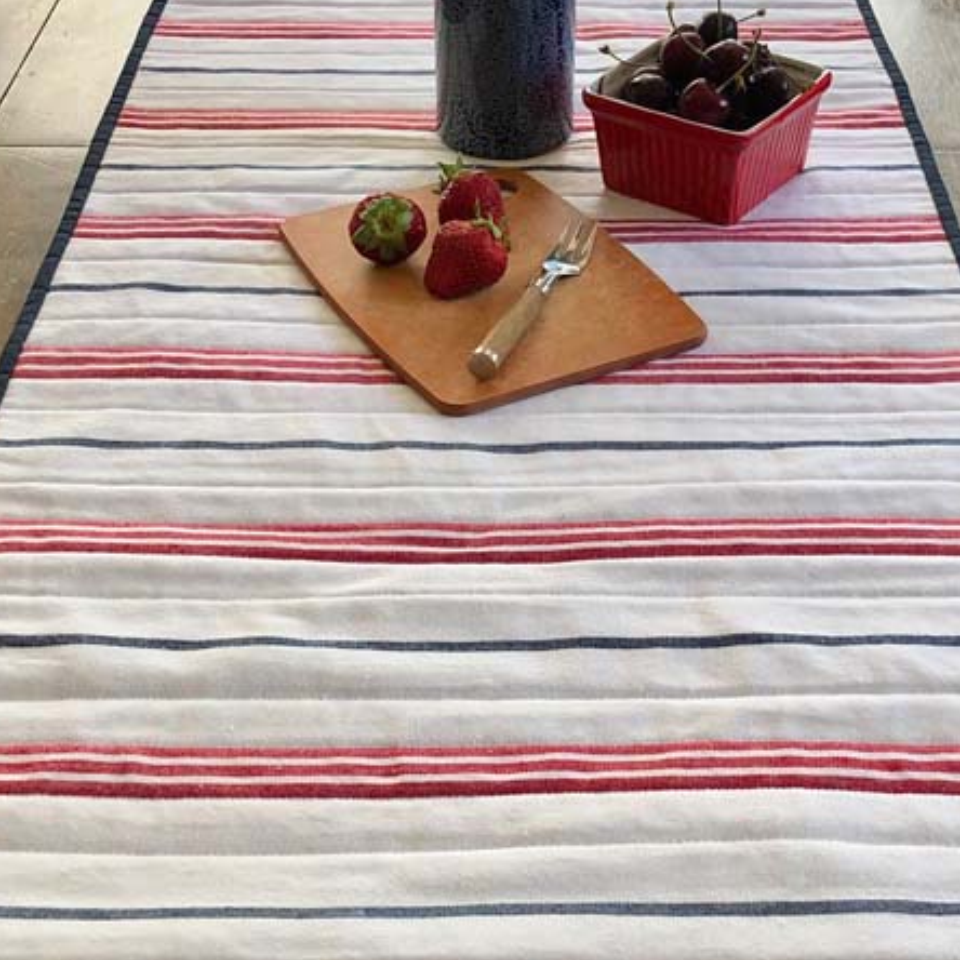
* **the red square bowl aperture needed:** 0.10 meters.
